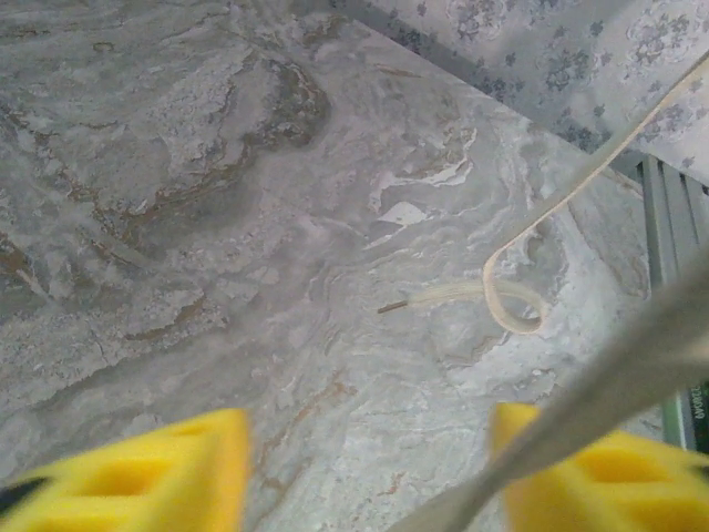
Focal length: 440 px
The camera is 19.5 cm above the table.
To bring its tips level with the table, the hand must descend 10.5 cm.
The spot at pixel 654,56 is 8.2 cm above the table.
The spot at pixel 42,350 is 0.0 cm above the table.
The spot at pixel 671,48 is 9.4 cm above the table.
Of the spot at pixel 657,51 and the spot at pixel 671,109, the spot at pixel 671,109 is lower.
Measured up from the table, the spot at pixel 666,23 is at 10.9 cm.
